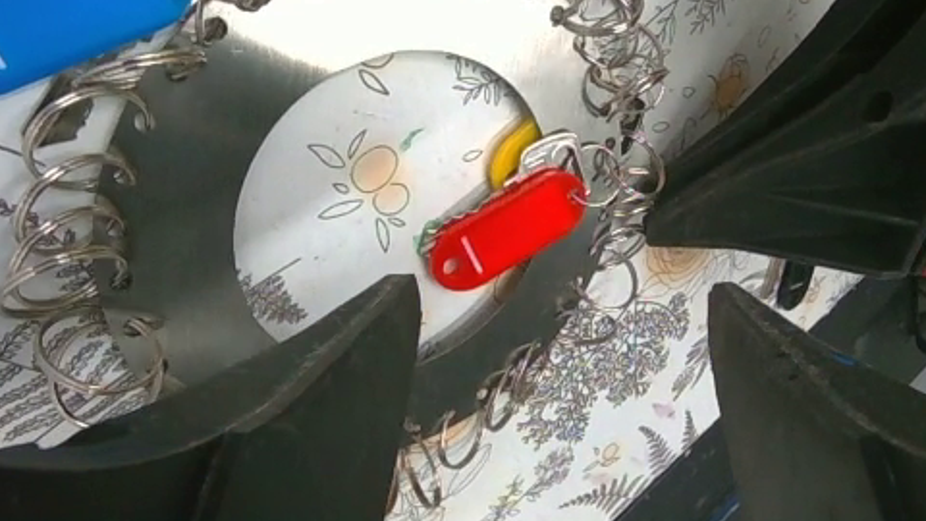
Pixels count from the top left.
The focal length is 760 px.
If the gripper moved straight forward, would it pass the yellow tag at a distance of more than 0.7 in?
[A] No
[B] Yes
B
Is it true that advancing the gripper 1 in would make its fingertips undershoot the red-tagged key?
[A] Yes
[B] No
A
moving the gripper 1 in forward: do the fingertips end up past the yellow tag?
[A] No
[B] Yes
A
